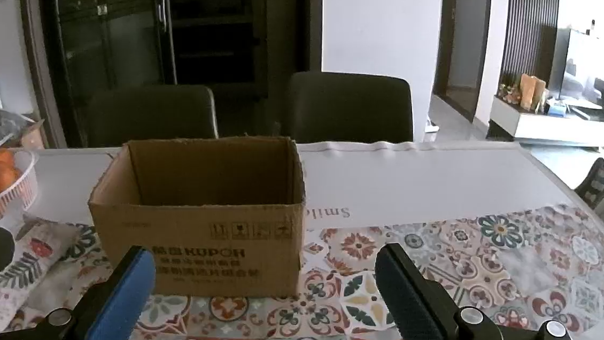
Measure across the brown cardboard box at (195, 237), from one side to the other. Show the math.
True size ≈ 20.0 cm
Opposite edges: (195, 294), (197, 139)
Apparent size = √((197 − 195)² + (294 − 139)²) = 155 px
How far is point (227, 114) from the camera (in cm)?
180.6
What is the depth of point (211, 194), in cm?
47.2
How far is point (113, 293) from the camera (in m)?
0.09
